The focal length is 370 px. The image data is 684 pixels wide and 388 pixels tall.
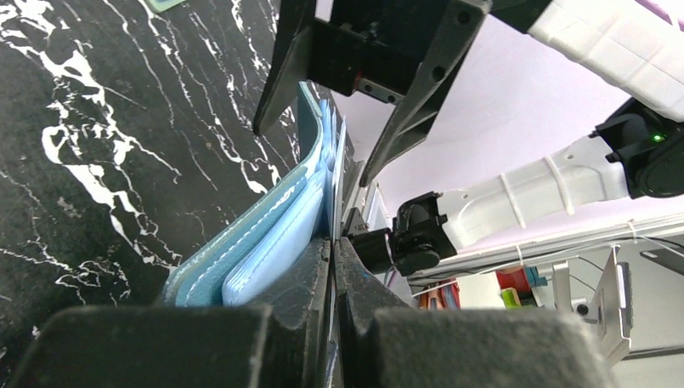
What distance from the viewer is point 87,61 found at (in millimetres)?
218

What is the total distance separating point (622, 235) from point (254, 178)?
0.736m

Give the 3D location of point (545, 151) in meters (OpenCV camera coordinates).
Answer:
(0.387, -0.080, 0.701)

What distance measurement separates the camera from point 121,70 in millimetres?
241

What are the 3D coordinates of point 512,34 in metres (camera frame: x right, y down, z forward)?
(0.287, -0.267, 0.618)

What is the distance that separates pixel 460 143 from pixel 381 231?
315 millimetres

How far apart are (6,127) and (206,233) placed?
13.3 centimetres

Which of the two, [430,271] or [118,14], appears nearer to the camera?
[118,14]

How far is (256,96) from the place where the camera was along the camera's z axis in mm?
408

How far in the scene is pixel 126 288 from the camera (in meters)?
0.202

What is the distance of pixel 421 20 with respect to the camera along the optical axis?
0.760 feet

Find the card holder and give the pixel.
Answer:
(261,234)

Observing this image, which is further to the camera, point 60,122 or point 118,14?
point 118,14

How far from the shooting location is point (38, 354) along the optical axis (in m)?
0.030

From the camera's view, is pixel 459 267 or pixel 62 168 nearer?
pixel 62 168

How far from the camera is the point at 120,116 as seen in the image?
230 mm

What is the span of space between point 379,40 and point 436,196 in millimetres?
276

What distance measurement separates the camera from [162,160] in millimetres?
253
